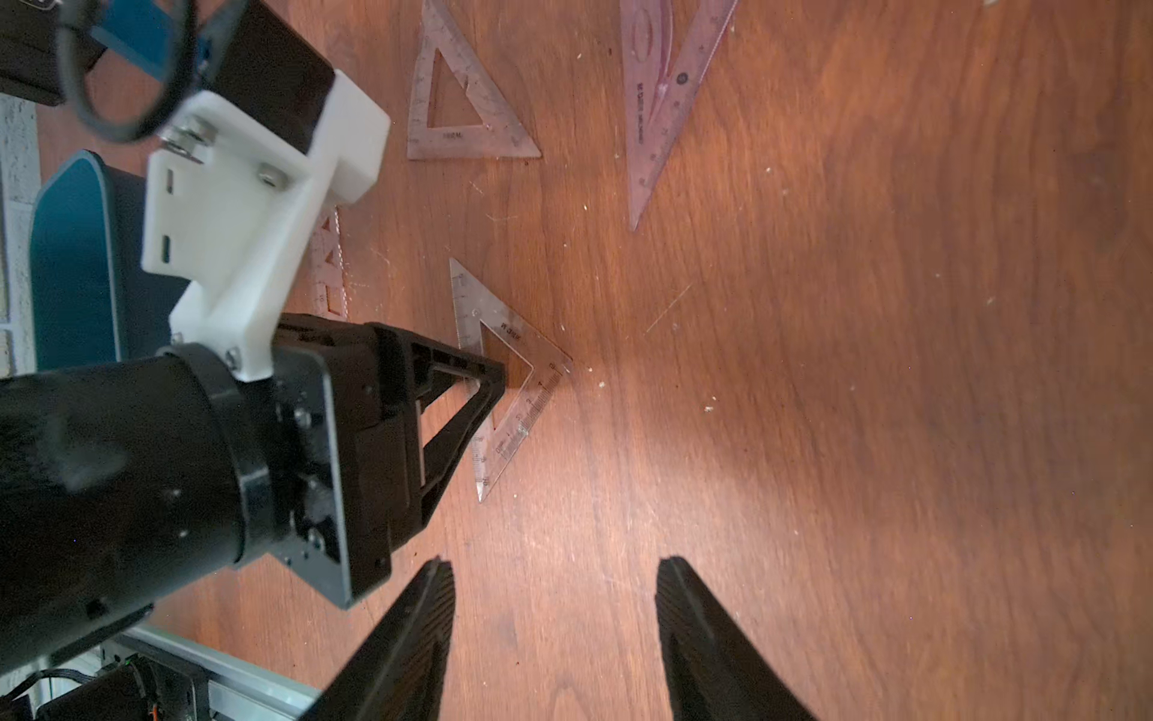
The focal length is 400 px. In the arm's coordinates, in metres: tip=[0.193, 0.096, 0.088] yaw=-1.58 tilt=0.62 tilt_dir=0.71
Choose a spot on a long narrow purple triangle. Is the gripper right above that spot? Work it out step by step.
Long narrow purple triangle: at (662, 112)
Spot straight below the gripper: (646, 485)
Offset right in the picture ≈ 0.006 m
Offset up in the picture ≈ 0.140 m
Picture right, in the arm's axes = (cos(yaw), sin(yaw)) = (cos(-1.58), sin(-1.58)) = (-0.009, -1.000)
Picture up, in the arm's axes = (-sin(yaw), cos(yaw)) = (1.000, -0.009)
Move = offset right × picture right + offset up × picture up = 0.006 × (-0.009, -1.000) + 0.140 × (1.000, -0.009) = (0.140, -0.007) m
Target = tip + move = (0.193, 0.096) + (0.140, -0.007) = (0.333, 0.089) m
Length of the move = √(0.140² + (-0.007)²) = 0.140 m
Lined up (within 0.02 m)? 0.140 ≥ 0.02, so no
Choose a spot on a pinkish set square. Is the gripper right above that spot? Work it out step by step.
Pinkish set square: at (467, 134)
Spot straight below the gripper: (646, 485)
Offset right in the picture ≈ -0.091 m
Offset up in the picture ≈ 0.152 m
Picture right, in the arm's axes = (cos(yaw), sin(yaw)) = (cos(-1.58), sin(-1.58)) = (-0.009, -1.000)
Picture up, in the arm's axes = (-sin(yaw), cos(yaw)) = (1.000, -0.009)
Move = offset right × picture right + offset up × picture up = -0.091 × (-0.009, -1.000) + 0.152 × (1.000, -0.009) = (0.153, 0.090) m
Target = tip + move = (0.193, 0.096) + (0.153, 0.090) = (0.346, 0.186) m
Length of the move = √(0.153² + 0.090²) = 0.178 m
Lined up (within 0.02 m)? 0.178 ≥ 0.02, so no
